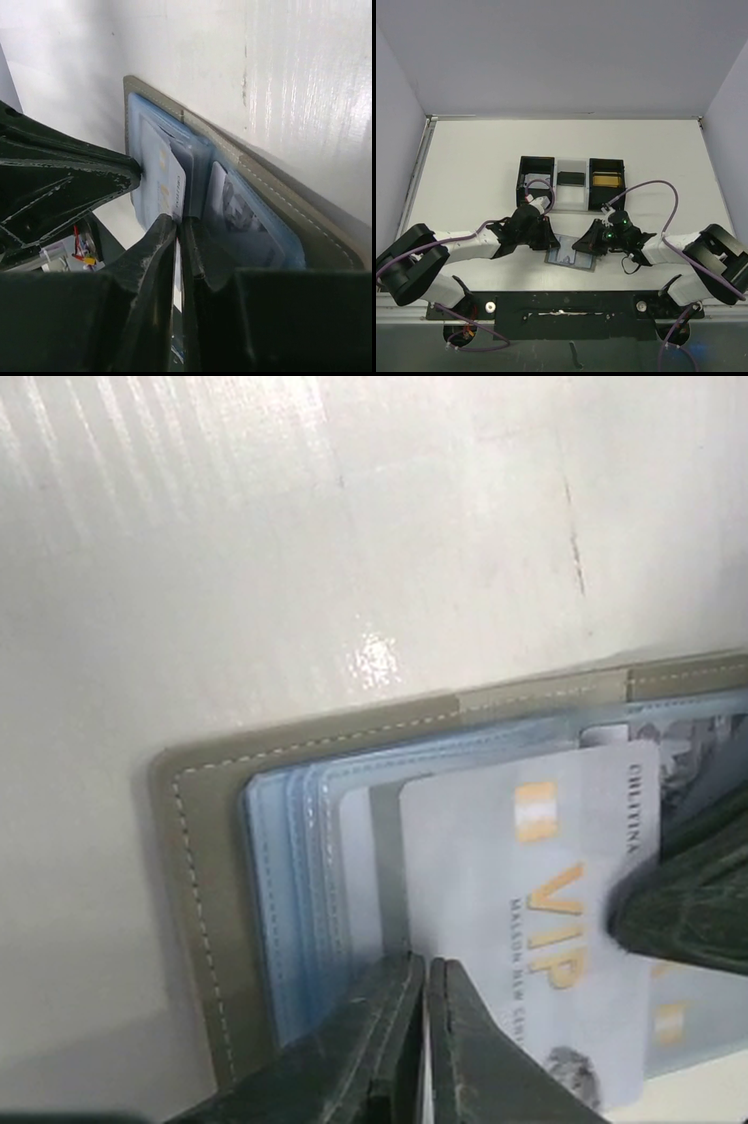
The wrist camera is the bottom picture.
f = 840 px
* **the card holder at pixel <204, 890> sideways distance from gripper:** 3.5 cm left
